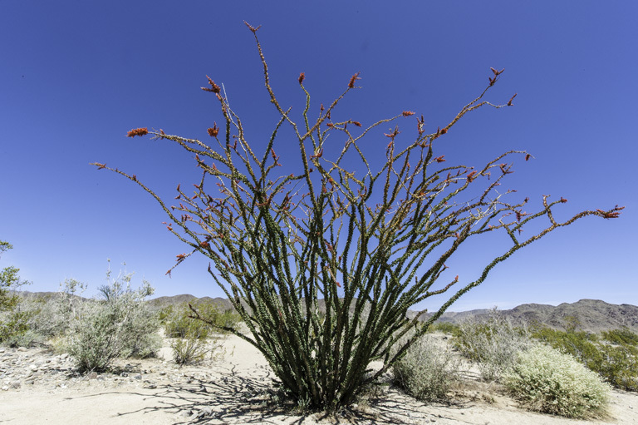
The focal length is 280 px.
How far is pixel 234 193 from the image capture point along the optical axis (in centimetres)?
326

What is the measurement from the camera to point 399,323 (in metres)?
4.24

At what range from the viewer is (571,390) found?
4840 mm

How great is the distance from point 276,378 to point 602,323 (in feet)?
167

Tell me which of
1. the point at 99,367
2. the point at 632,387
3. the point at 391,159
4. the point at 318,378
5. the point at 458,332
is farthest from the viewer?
the point at 458,332

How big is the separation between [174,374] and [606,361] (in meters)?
11.4

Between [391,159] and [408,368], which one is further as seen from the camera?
[408,368]

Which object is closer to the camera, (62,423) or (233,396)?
(62,423)

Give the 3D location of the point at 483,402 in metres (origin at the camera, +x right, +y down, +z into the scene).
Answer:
(3.02, 3.48, 5.08)

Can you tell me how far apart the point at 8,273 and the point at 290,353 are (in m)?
8.12

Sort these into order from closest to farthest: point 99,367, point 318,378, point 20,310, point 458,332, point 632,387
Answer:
point 318,378 → point 99,367 → point 632,387 → point 20,310 → point 458,332

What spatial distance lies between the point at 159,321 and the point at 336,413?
23.8ft

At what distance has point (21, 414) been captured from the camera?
10.9ft

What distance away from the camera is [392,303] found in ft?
11.8

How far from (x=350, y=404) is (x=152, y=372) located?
15.1 ft

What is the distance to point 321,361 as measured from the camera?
3.65 metres

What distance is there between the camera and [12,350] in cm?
742

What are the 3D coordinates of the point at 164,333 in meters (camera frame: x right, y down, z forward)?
(-6.41, 5.01, 11.55)

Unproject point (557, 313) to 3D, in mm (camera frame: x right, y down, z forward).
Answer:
(35728, 15214, 41688)

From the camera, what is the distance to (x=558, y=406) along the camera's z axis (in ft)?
15.8

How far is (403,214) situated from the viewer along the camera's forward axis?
3156mm

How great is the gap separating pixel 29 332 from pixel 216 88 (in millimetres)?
11170

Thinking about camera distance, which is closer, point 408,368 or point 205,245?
point 205,245
